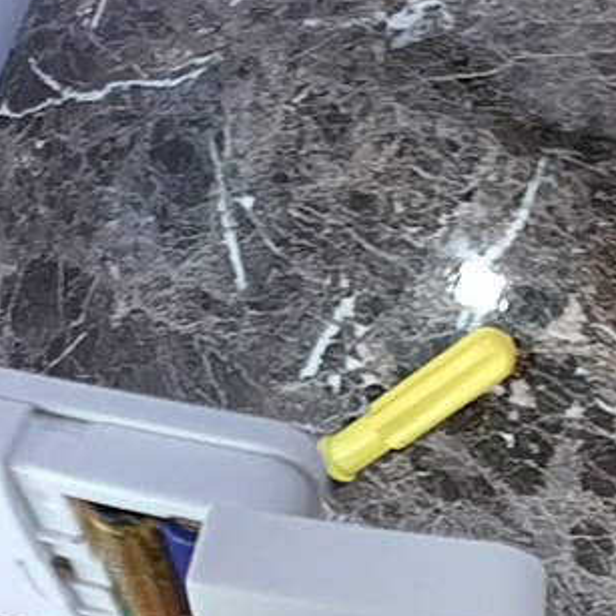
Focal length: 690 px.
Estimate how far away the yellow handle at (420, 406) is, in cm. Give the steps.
Real size: about 1.9 cm
Opposite edges: (403, 381), (434, 426)
Size in the image = sqrt((434 - 403)^2 + (426 - 381)^2) = 55 px
Depth = focal length * real size / size in the image = 690 * 1.9 / 55 = 23.8 cm
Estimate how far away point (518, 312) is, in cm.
23.7
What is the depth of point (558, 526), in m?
0.220
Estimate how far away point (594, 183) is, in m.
0.227
